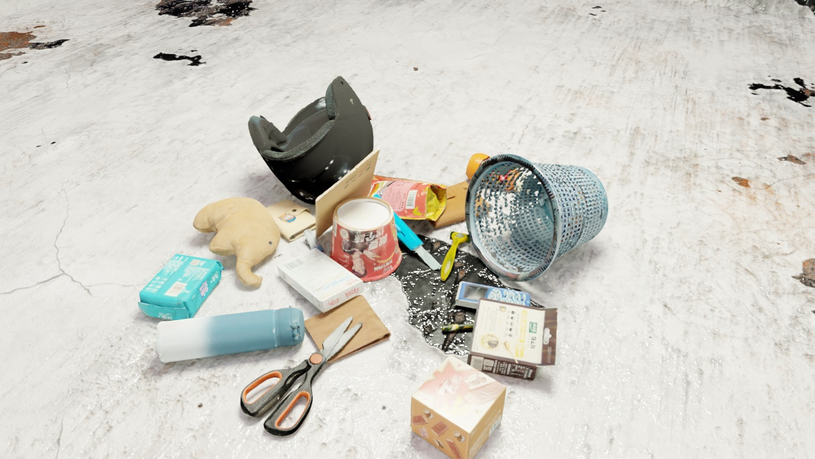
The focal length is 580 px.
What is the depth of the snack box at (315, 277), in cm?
102.7
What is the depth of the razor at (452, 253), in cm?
109.9
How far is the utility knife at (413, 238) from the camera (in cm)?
111.8
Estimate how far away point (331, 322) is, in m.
0.944
